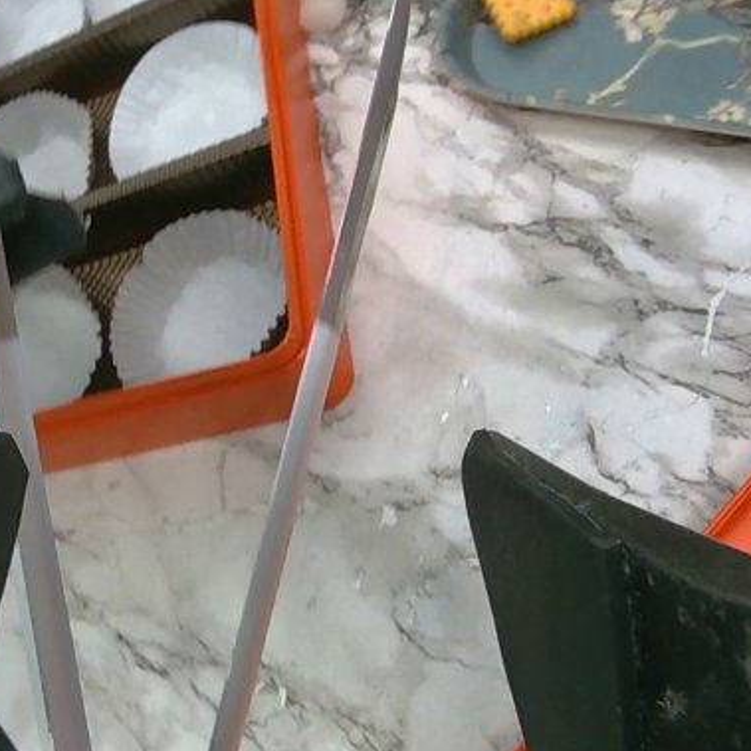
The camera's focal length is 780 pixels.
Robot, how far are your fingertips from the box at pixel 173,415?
approximately 16.1 cm

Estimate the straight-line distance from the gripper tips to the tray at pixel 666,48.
approximately 26.8 cm

